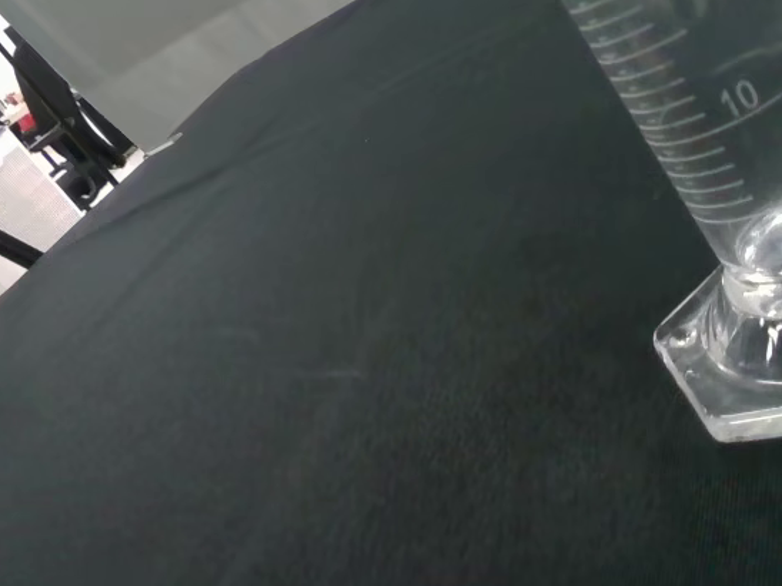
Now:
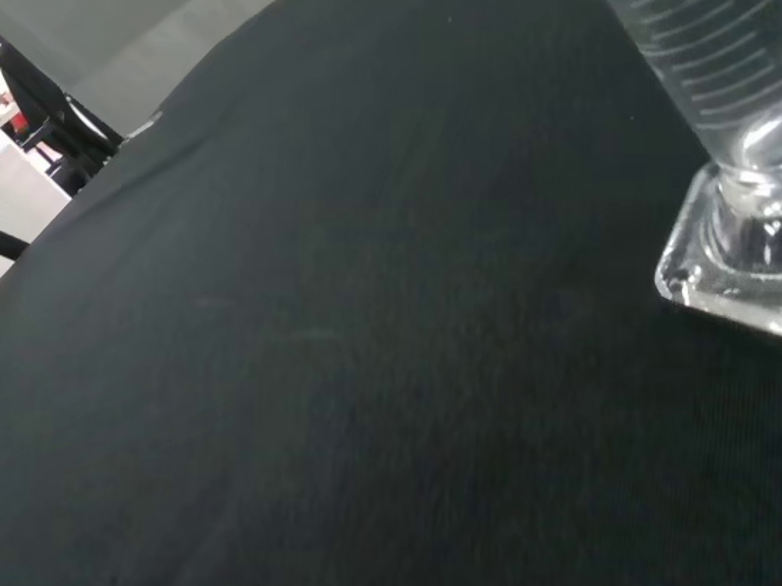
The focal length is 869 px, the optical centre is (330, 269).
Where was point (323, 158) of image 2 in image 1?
[349, 199]
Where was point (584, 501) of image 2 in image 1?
[603, 560]
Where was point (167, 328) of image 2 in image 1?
[189, 353]
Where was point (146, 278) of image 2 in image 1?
[166, 301]
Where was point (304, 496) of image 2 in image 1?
[329, 532]
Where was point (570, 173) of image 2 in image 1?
[595, 242]
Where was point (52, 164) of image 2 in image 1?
[55, 167]
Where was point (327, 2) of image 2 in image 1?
[353, 40]
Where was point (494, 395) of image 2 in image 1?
[518, 451]
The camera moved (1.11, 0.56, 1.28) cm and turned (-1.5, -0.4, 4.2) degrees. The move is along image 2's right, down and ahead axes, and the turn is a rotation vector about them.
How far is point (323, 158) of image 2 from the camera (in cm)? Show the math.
Same point in image 1: (349, 199)
Lens distortion: small
With the camera's turn undone = (349, 199) rotated by (1.5, 0.4, -4.2) degrees = (349, 175)
Disparity in x = 349 − 323 = 26 px
Pixels from centre = 349 − 330 = 19 px
Depth = (focal length × move right − pixels from centre × move ahead) / disparity = (869 × 1.11 − 19 × 1.28) / 26 = (964.59 − 24.32) / 26 = 940.27 / 26 = 36.2 cm
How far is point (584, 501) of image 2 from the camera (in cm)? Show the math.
Same point in image 1: (603, 560)
Lens distortion: small
With the camera's turn undone = (603, 560) rotated by (1.5, 0.4, -4.2) degrees = (627, 515)
Disparity in x = 627 − 584 = 43 px
Pixels from centre = 627 − 330 = 297 px
Depth = (focal length × move right − pixels from centre × move ahead) / disparity = (869 × 1.11 − 297 × 1.28) / 43 = (964.59 − 380.16) / 43 = 584.43 / 43 = 13.6 cm
